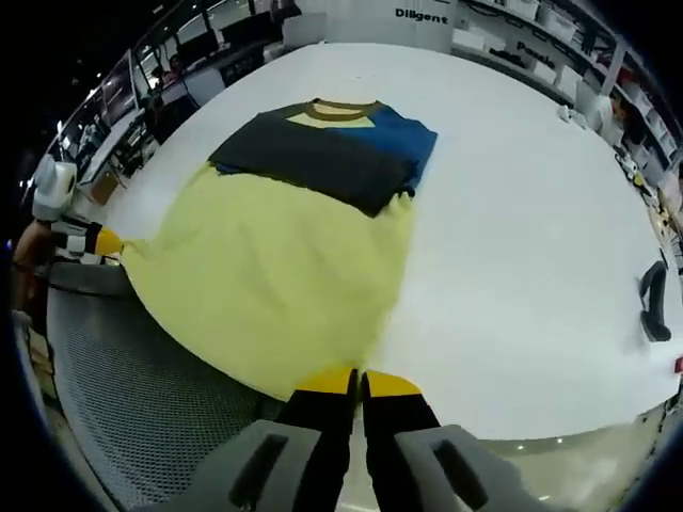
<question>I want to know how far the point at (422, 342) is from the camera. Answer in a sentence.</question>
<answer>The estimated depth of the point at (422, 342) from the camera is 17.9 cm.</answer>
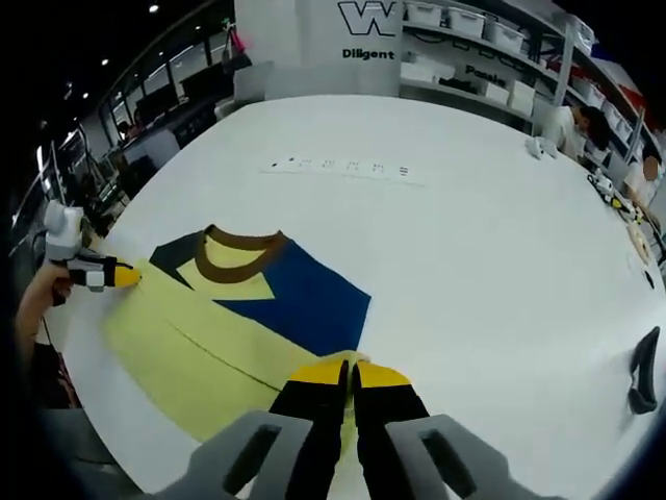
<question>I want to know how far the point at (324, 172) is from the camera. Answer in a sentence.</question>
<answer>The estimated depth of the point at (324, 172) from the camera is 33.4 cm.</answer>
